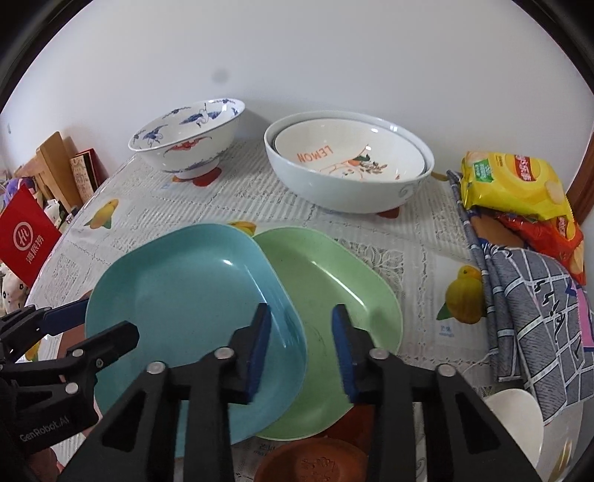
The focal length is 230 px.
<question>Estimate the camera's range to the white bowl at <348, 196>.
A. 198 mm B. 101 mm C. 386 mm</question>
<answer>A. 198 mm</answer>
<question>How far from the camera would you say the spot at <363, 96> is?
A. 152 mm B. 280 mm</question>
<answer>B. 280 mm</answer>
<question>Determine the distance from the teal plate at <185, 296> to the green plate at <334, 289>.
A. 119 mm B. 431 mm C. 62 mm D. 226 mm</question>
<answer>A. 119 mm</answer>
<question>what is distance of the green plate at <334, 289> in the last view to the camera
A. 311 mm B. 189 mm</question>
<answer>B. 189 mm</answer>
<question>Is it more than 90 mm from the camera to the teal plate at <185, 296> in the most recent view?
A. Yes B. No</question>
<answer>A. Yes</answer>
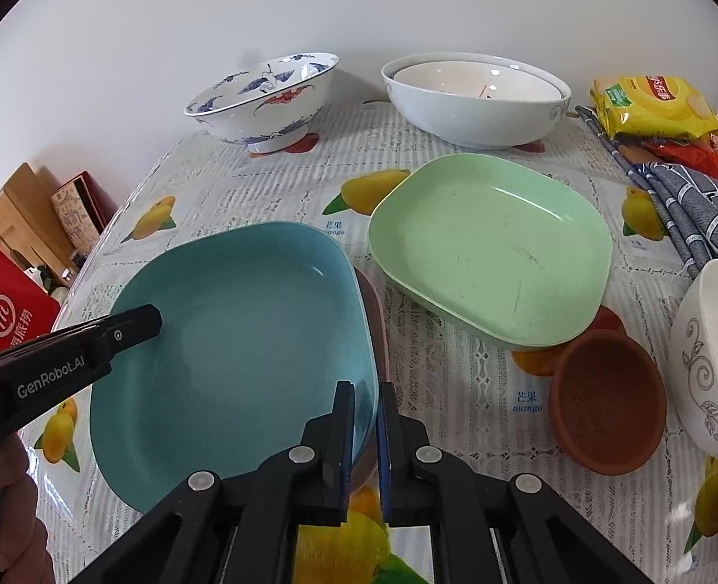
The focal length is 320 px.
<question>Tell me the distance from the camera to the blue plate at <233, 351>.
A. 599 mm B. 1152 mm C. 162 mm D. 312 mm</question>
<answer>C. 162 mm</answer>
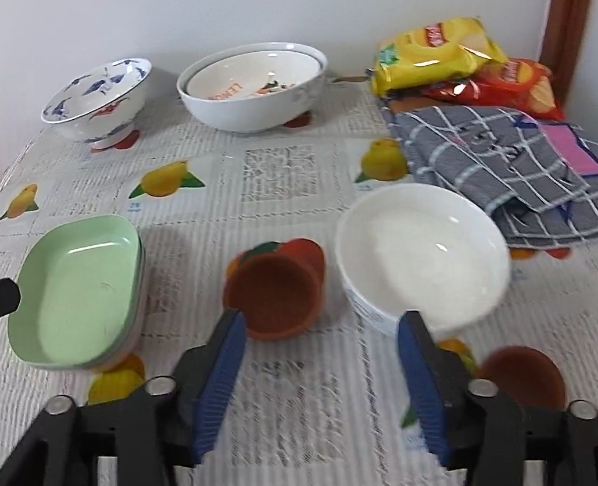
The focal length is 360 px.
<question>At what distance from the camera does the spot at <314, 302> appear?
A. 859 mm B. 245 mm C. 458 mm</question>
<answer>B. 245 mm</answer>
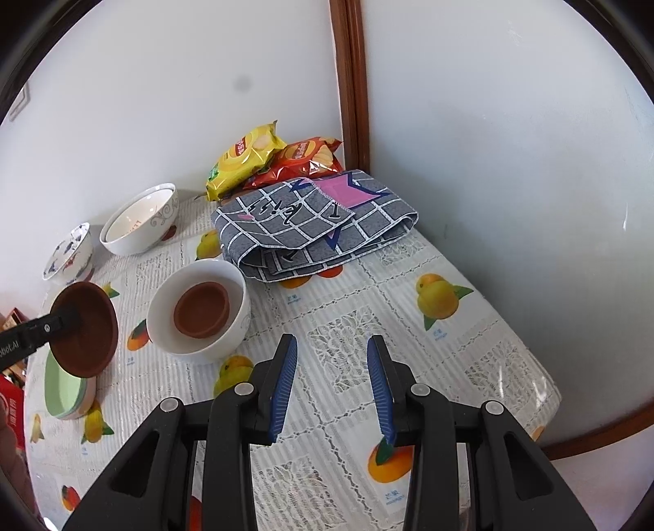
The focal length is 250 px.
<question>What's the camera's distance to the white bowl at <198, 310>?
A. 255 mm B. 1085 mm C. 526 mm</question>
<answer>A. 255 mm</answer>
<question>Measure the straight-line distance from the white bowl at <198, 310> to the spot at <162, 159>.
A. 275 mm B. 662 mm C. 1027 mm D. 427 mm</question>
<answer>D. 427 mm</answer>
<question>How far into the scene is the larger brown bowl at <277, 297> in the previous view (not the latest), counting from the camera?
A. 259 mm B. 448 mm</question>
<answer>A. 259 mm</answer>
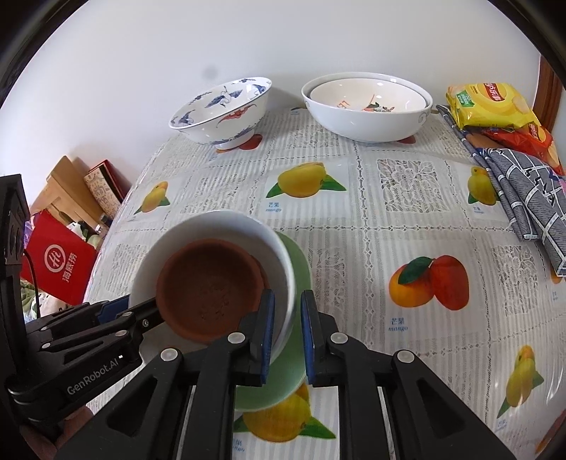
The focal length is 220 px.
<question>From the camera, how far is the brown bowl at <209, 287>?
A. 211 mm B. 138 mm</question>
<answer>B. 138 mm</answer>
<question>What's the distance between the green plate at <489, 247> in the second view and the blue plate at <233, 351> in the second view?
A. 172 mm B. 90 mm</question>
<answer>A. 172 mm</answer>
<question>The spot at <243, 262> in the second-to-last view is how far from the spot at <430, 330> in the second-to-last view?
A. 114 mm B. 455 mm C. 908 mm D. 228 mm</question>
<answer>D. 228 mm</answer>
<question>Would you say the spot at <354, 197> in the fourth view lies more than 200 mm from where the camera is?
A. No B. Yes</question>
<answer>B. Yes</answer>
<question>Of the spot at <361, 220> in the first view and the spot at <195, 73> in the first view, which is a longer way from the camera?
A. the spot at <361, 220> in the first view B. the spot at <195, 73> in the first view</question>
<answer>B. the spot at <195, 73> in the first view</answer>
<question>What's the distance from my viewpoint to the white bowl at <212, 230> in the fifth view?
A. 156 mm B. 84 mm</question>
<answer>A. 156 mm</answer>
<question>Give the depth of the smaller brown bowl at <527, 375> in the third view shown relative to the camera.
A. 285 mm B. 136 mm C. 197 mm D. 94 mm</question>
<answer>C. 197 mm</answer>
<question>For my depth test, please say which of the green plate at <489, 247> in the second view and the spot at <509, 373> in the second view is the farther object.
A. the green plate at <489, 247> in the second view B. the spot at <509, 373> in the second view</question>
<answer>A. the green plate at <489, 247> in the second view</answer>
